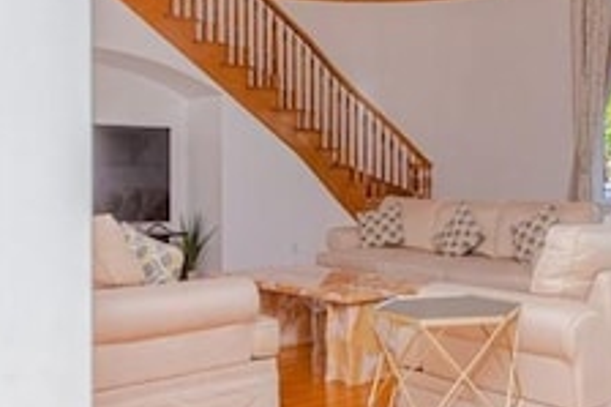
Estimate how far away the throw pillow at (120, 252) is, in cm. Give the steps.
Opposite edges: (108, 214), (108, 288)
Actual size ~ 30.1 cm
Apparent size = 288 - 214 = 74 px
Focal length ~ 800 px
Distance = focal length * actual size / apparent size = 800 * 30.1 / 74 = 325.4 cm
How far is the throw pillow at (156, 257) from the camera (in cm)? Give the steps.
Opposite edges: (134, 224), (162, 284)
Actual size ~ 28.4 cm
Apparent size = sqrt((162 - 134)**2 + (284 - 224)**2) = 66 px
Distance = focal length * actual size / apparent size = 800 * 28.4 / 66 = 344.2 cm
